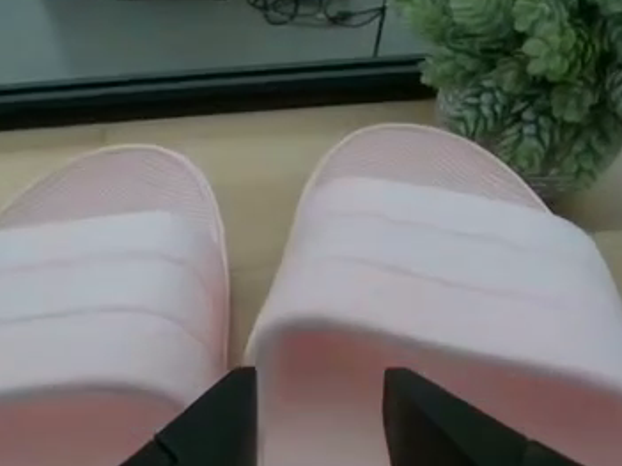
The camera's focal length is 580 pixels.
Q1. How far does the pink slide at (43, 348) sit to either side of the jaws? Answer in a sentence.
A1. The left/right displacement of the pink slide at (43, 348) relative to the tool tip is 6.3 centimetres left.

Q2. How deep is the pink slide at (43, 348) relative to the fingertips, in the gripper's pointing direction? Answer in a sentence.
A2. The along-axis distance from the fingertips to the pink slide at (43, 348) works out to 2.2 centimetres.

